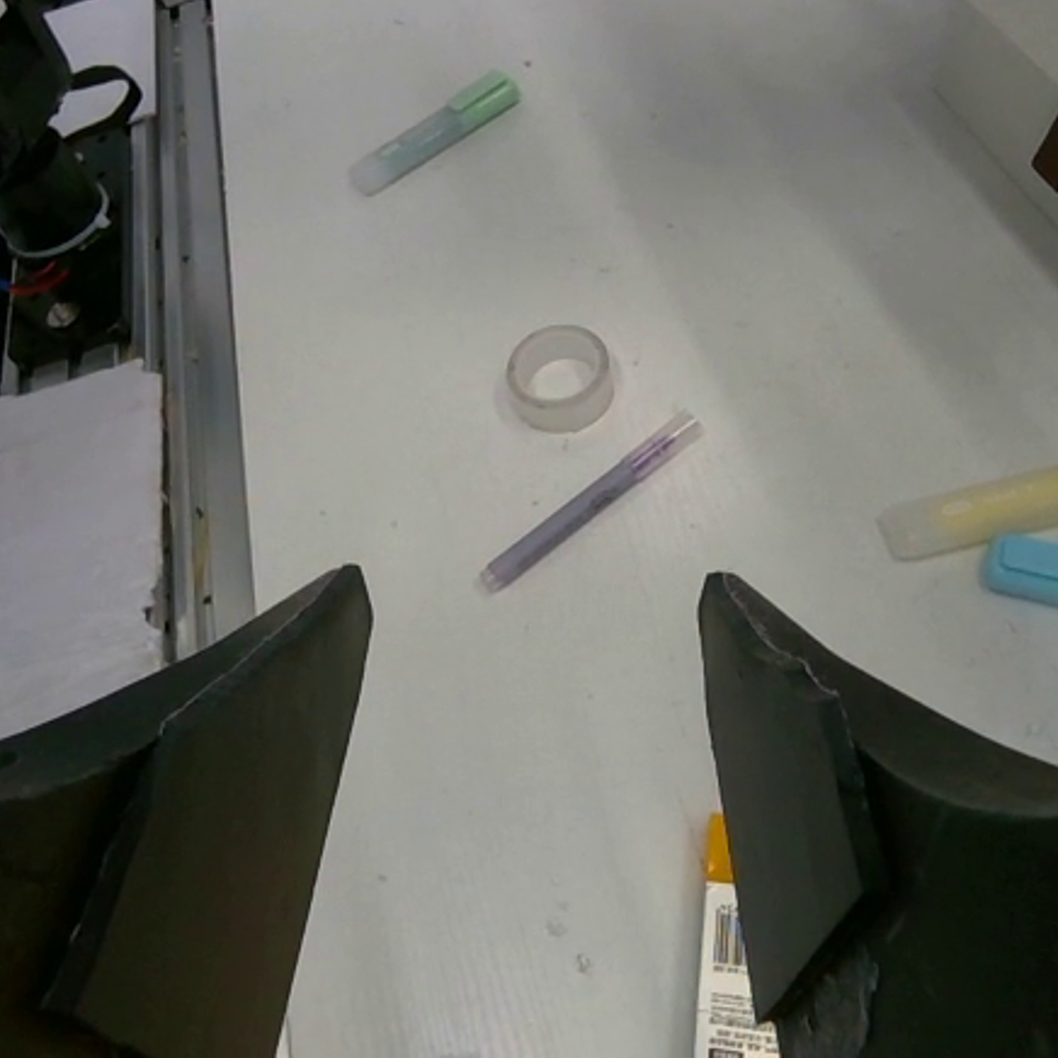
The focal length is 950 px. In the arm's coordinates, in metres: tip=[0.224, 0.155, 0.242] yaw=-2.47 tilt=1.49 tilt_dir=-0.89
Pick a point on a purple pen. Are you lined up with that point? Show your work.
Purple pen: pixel (588, 505)
Going straight down, the gripper lands at: (643, 898)
Error right in the image: about -0.018 m
Error up in the image: about 0.162 m
Image right, in the arm's axes = (cos(yaw), sin(yaw)) = (cos(-2.47), sin(-2.47)) = (-0.783, -0.622)
Image up, in the arm's axes = (-sin(yaw), cos(yaw)) = (0.622, -0.783)
Move = error right * image right + error up * image up = -0.018 * (-0.783, -0.622) + 0.162 * (0.622, -0.783) = (0.115, -0.116) m
Goal = tip + move = (0.224, 0.155) + (0.115, -0.116) = (0.339, 0.039) m
Distance to move = sqrt(0.115^2 + (-0.116)^2) = 0.163 m
Lined up (within 0.02 m)? 0.163 >= 0.02, so no
